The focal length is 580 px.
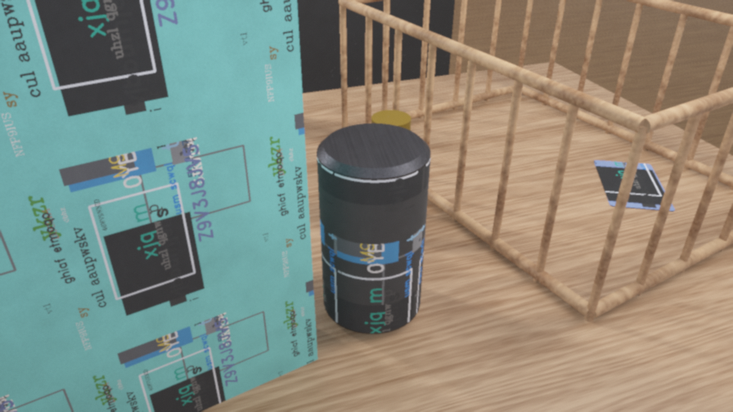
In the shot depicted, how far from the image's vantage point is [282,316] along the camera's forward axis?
325 mm

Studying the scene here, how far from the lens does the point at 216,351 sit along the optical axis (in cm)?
31.1

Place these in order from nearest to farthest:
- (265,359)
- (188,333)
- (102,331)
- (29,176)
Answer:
(29,176), (102,331), (188,333), (265,359)

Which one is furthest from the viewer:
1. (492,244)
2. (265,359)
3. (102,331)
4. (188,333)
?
(492,244)

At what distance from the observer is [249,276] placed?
299 mm

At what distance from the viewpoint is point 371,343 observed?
0.370 metres

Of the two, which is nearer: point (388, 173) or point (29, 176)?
point (29, 176)

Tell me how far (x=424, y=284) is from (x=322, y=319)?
0.261ft

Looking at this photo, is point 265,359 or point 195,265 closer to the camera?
point 195,265

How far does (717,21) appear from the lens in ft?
1.649

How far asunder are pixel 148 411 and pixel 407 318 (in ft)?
0.531

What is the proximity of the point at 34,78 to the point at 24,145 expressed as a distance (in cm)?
2.6

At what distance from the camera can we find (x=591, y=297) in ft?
1.242

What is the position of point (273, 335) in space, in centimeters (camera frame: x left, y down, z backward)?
(5.2, 7.3, -32.8)

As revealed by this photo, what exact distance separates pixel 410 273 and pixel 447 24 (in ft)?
2.829

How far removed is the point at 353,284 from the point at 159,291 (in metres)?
0.119

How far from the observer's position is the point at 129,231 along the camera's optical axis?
0.252 m

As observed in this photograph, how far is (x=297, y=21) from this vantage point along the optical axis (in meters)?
0.248

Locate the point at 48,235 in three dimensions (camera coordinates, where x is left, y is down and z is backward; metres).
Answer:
(0.127, 0.012, -0.234)

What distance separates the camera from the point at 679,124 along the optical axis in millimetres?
2541

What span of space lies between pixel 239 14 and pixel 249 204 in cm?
8.8

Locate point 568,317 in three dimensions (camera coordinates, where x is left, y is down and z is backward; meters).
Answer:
(-0.135, 0.075, -0.391)

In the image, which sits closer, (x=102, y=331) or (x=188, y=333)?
(x=102, y=331)
